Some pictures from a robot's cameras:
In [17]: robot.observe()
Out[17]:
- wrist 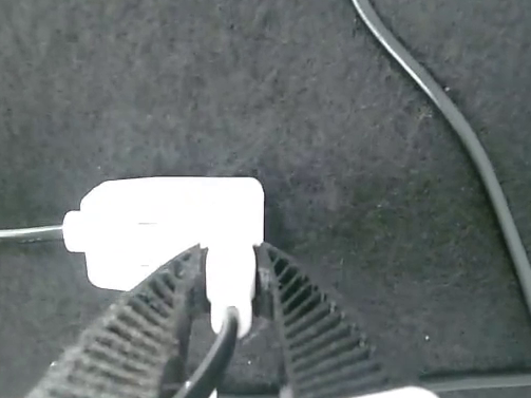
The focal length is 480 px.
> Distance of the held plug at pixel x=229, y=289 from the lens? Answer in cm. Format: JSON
{"answer_cm": 11.5}
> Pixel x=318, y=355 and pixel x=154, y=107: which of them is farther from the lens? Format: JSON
{"answer": "pixel x=154, y=107"}
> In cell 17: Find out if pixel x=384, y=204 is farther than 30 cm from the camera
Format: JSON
{"answer": false}
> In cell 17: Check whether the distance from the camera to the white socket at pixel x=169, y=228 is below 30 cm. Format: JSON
{"answer": true}
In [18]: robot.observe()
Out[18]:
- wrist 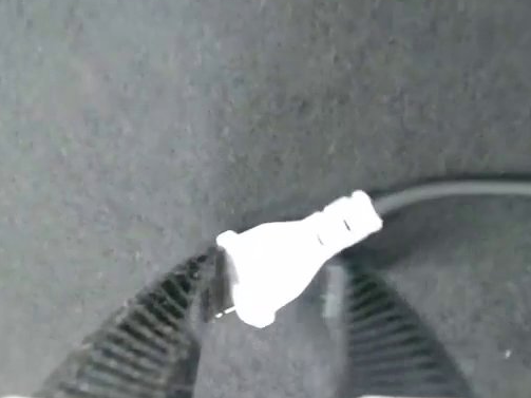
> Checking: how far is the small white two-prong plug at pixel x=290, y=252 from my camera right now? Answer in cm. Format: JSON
{"answer_cm": 11.5}
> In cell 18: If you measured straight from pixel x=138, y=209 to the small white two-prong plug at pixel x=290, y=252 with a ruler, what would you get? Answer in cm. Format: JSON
{"answer_cm": 4.3}
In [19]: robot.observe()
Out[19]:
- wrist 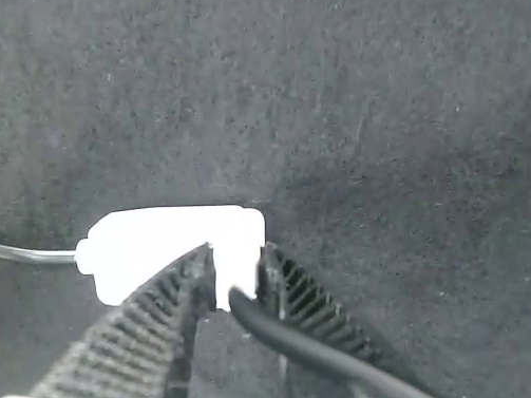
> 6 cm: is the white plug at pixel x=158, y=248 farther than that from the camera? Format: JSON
{"answer": true}
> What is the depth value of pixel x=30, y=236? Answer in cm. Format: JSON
{"answer_cm": 17.0}
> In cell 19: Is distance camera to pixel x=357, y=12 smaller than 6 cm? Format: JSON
{"answer": false}
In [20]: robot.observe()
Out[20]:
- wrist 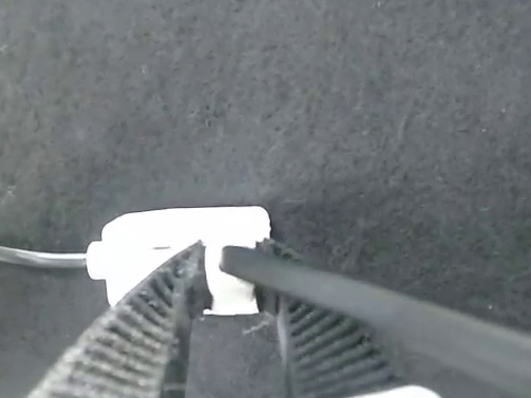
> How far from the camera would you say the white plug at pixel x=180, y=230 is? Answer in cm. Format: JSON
{"answer_cm": 13.0}
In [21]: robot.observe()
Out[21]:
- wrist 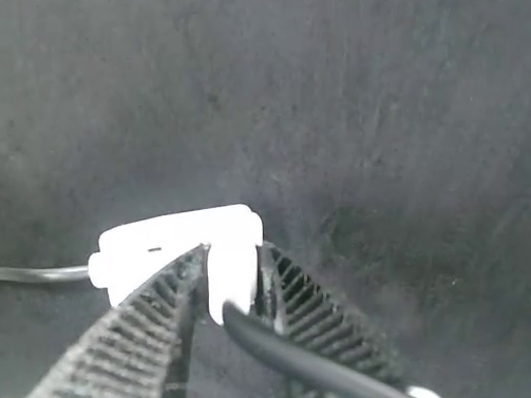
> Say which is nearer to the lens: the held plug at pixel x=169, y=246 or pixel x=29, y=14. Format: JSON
{"answer": "held plug at pixel x=169, y=246"}
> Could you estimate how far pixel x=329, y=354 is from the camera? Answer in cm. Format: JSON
{"answer_cm": 8.9}
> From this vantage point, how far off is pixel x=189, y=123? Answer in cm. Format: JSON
{"answer_cm": 16.8}
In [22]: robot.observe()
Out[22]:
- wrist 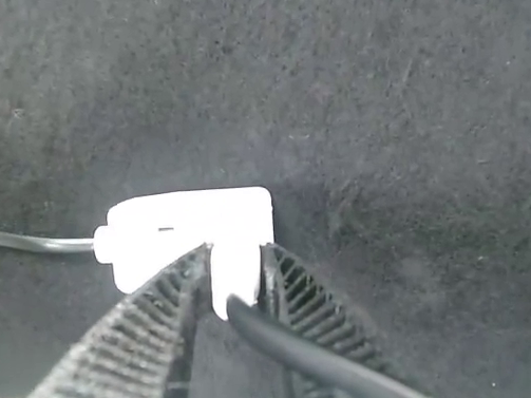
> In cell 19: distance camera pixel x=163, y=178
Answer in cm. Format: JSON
{"answer_cm": 16.0}
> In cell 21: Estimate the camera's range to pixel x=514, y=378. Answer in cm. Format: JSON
{"answer_cm": 16.3}
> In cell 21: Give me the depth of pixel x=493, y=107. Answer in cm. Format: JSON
{"answer_cm": 15.8}
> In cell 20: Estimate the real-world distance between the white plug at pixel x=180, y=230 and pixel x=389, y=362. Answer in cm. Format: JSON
{"answer_cm": 6.6}
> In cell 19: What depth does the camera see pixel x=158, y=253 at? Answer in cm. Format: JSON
{"answer_cm": 13.5}
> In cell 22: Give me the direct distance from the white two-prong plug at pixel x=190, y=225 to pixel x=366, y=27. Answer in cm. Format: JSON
{"answer_cm": 8.0}
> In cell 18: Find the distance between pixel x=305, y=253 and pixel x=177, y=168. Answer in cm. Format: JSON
{"answer_cm": 3.8}
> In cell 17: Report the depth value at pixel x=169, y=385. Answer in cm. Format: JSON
{"answer_cm": 8.5}
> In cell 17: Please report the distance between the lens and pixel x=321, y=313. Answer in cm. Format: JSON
{"answer_cm": 10.0}
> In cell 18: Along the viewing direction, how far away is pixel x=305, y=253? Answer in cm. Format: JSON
{"answer_cm": 11.4}
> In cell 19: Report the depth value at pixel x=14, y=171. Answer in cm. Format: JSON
{"answer_cm": 16.4}
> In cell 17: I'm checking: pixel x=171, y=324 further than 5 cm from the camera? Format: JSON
{"answer": true}
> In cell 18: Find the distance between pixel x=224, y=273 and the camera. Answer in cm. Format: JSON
{"answer_cm": 12.2}
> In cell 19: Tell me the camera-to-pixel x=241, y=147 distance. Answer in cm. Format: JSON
{"answer_cm": 15.5}
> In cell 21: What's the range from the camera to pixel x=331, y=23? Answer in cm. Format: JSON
{"answer_cm": 16.1}
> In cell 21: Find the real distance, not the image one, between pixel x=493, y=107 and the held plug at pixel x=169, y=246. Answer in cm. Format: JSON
{"answer_cm": 11.3}
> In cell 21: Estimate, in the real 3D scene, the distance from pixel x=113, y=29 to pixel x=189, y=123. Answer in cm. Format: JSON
{"answer_cm": 4.2}
